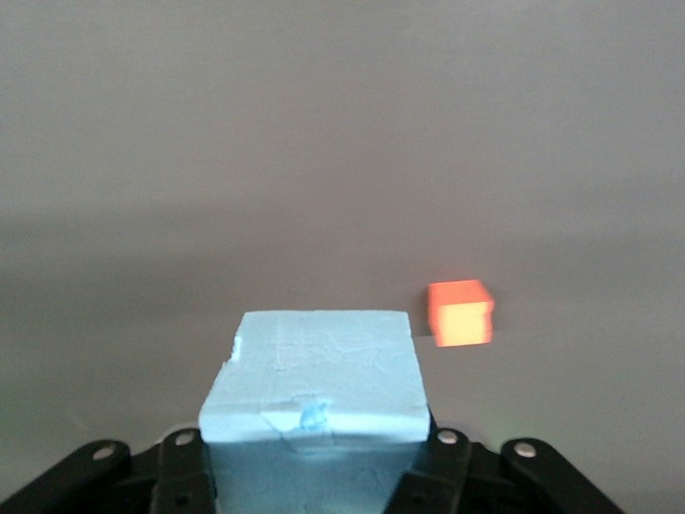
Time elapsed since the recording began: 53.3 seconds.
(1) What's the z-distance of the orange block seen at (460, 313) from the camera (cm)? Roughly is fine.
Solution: 52 cm
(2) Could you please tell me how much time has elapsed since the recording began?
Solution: 53.3 seconds have elapsed since the recording began.
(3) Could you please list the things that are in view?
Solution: Light blue block, orange block, black gripper fingers, grey surface
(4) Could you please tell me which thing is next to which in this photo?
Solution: Orange block beside light blue block
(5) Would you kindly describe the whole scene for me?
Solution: A light blue block sits between the black fingers of a gripper at the bottom of the view. A smaller, brightly lit orange block rests to its right on a plain grey surface. The rest of the surface looks empty.
